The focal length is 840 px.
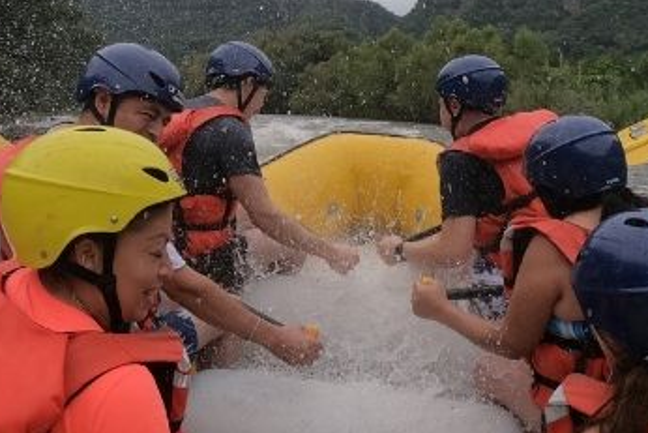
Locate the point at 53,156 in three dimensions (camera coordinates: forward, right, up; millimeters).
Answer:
(1842, -543, 121)

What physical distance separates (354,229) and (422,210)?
487 millimetres

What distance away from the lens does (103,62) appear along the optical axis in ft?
11.5

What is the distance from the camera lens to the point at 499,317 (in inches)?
143

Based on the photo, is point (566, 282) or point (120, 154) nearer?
point (120, 154)

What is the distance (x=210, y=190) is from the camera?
3.93 m

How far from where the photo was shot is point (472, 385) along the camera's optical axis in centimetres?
309

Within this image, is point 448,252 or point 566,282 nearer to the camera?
point 566,282

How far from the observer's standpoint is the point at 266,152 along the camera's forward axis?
38.8 feet

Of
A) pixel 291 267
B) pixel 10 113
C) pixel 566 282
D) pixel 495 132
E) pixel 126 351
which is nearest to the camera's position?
pixel 126 351

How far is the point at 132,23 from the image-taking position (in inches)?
844

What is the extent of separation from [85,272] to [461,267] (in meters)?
2.14

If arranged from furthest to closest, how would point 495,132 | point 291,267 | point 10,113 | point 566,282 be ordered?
point 10,113
point 291,267
point 495,132
point 566,282

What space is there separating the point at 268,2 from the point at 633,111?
2332 centimetres

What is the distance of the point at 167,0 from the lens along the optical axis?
73.5 feet

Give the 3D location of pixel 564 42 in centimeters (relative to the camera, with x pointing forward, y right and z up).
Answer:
(4040, 1192, 866)

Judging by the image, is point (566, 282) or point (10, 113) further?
point (10, 113)

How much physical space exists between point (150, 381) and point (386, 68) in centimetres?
2086

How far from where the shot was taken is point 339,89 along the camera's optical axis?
72.8 feet

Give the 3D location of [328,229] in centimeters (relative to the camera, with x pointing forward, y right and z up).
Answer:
(524, 4, -8)

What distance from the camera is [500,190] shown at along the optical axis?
3464mm

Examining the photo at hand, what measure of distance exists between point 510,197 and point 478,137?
0.95 feet

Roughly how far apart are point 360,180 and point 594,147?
307 centimetres
